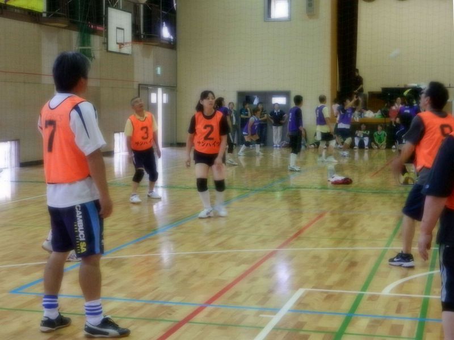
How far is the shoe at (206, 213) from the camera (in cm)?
884.3
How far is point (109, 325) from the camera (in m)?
4.17
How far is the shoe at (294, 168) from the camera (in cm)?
1575.0
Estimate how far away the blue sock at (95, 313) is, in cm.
418.0
